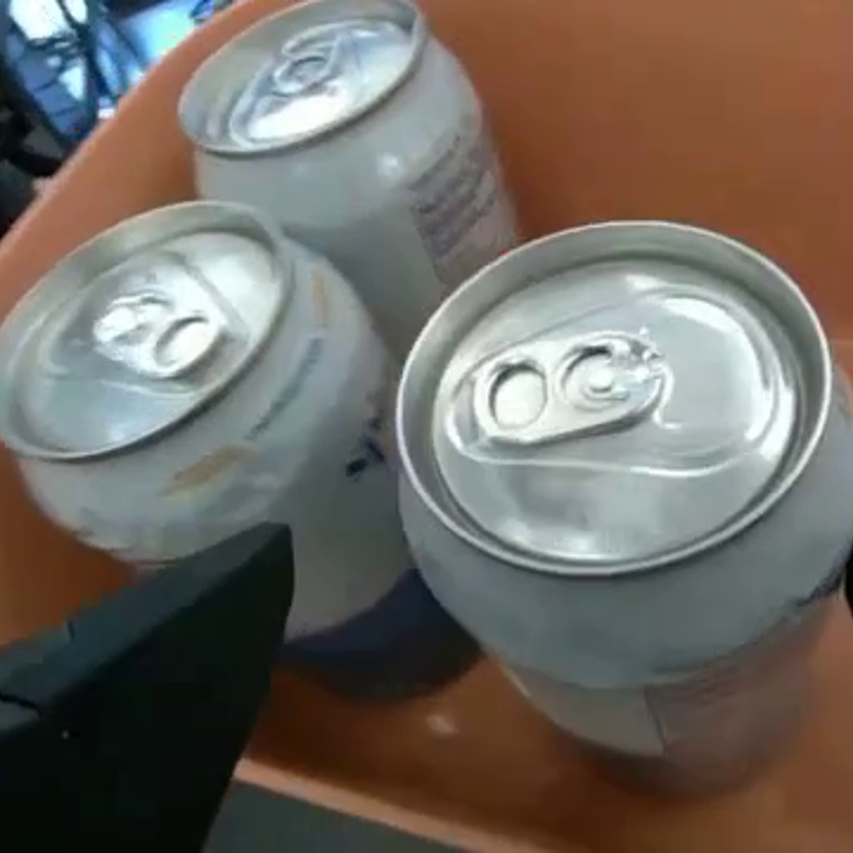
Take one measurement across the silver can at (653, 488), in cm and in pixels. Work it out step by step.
Physical size ≈ 6.6 cm
Opposite edges: (399, 388), (844, 564)
Apparent size = √((844 − 399)² + (564 − 388)²) = 479 px
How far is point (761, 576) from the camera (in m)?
0.094
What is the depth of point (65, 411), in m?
0.127
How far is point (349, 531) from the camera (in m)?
0.142
